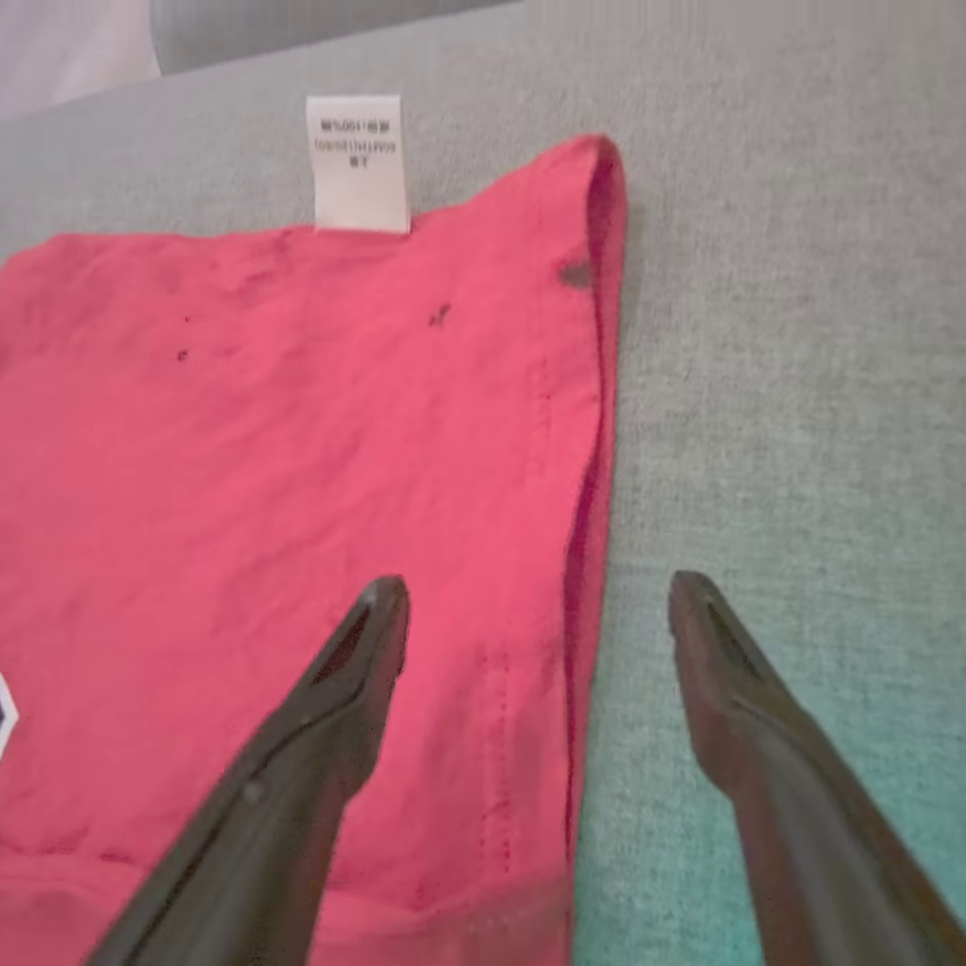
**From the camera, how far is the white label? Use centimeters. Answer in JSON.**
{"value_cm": 18.2}

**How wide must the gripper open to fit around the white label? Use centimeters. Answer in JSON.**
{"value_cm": 2.7}

